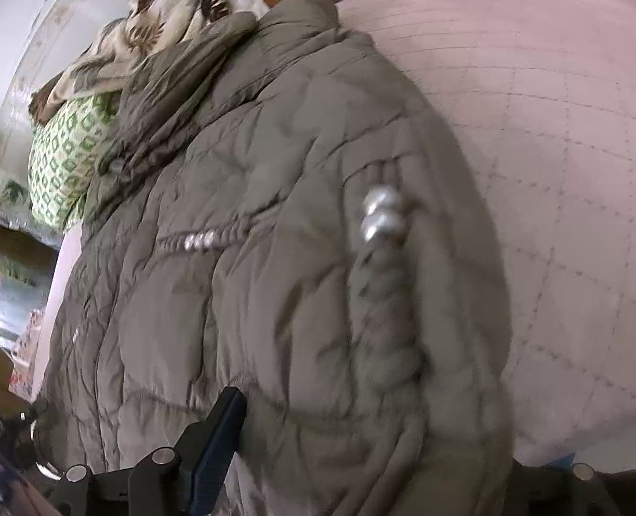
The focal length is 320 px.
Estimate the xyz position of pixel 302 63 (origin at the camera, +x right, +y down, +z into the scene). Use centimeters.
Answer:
(-1.3, -15.8, 22.3)

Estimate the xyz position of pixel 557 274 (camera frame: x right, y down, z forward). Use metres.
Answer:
(0.092, 0.002, 0.098)

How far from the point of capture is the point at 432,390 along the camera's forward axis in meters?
0.064

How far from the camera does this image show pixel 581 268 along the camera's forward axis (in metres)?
0.093

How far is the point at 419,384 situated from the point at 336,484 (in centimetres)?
3.1

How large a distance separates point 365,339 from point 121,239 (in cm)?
31.7

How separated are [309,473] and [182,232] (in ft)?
0.546

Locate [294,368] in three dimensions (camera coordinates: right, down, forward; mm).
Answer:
(-6, 30, 82)

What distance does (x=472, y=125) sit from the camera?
152 millimetres

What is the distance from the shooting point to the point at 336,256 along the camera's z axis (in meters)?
0.090

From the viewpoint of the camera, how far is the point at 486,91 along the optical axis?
15.9 centimetres

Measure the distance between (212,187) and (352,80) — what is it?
0.108 m

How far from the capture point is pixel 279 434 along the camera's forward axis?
0.077 m

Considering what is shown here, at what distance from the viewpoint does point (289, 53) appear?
0.852 ft

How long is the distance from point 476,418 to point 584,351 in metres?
0.066

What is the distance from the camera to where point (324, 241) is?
9.6 centimetres

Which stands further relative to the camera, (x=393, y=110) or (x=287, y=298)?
(x=393, y=110)

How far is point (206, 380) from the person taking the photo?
0.127 meters

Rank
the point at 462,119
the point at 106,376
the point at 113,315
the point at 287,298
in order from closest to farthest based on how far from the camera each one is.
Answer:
1. the point at 287,298
2. the point at 462,119
3. the point at 106,376
4. the point at 113,315

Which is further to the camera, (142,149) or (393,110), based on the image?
(142,149)

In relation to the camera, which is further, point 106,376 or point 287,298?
point 106,376

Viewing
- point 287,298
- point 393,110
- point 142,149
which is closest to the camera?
point 287,298

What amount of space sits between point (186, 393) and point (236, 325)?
0.049 metres
